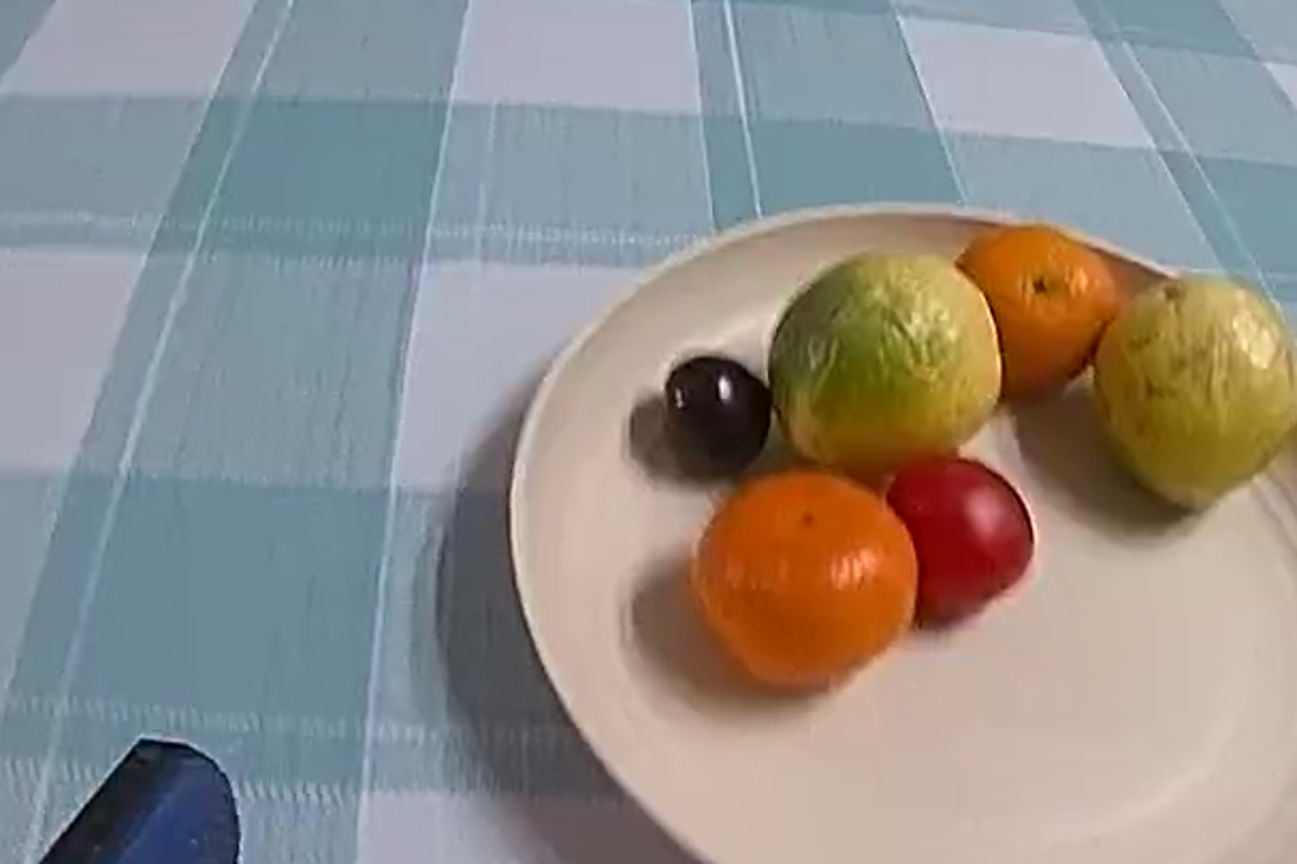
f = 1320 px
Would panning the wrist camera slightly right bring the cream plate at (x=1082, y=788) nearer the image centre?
Yes.

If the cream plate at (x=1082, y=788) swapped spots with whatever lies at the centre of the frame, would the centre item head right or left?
Right.

